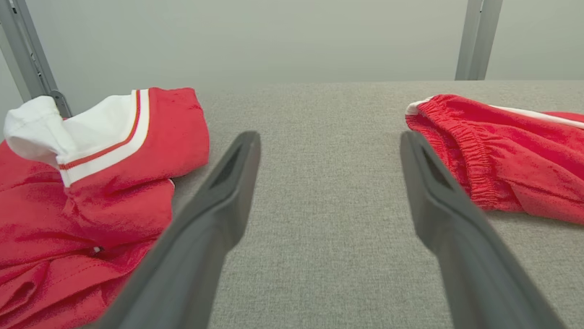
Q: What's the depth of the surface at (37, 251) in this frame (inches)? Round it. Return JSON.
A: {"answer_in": 10}
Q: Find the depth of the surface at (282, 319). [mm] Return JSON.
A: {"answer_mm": 229}
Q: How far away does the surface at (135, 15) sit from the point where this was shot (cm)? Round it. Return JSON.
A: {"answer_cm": 75}
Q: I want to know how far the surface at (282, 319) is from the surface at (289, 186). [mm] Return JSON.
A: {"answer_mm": 115}
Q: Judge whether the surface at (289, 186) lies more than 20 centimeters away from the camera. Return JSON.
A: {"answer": true}
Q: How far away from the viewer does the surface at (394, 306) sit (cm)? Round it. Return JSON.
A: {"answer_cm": 23}
